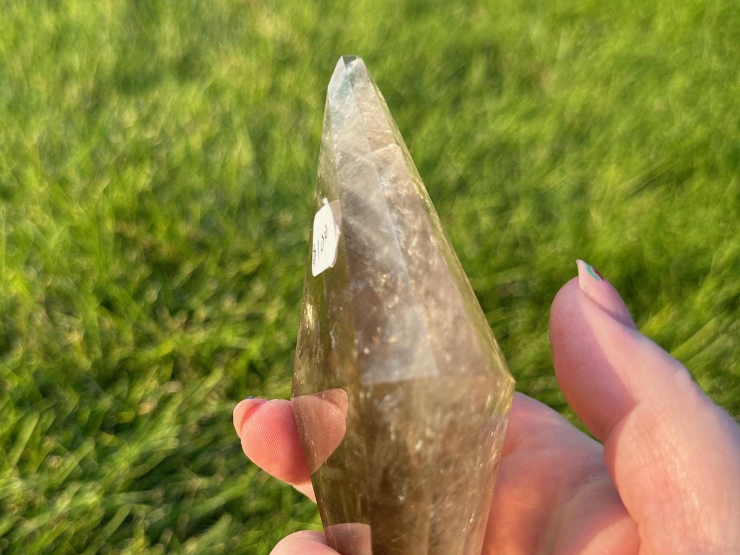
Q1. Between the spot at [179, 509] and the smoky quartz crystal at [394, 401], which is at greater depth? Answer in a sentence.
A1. In this photo, of the spot at [179, 509] and the smoky quartz crystal at [394, 401], the more distant one is the spot at [179, 509].

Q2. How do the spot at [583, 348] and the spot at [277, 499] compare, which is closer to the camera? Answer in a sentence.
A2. Of the spot at [583, 348] and the spot at [277, 499], the shallower in depth is the spot at [583, 348].

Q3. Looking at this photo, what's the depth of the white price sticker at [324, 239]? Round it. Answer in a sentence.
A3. The white price sticker at [324, 239] has a depth from the camera of 21 cm.

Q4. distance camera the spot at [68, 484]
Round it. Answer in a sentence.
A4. Along the camera's viewing axis, the spot at [68, 484] is 30 cm out.

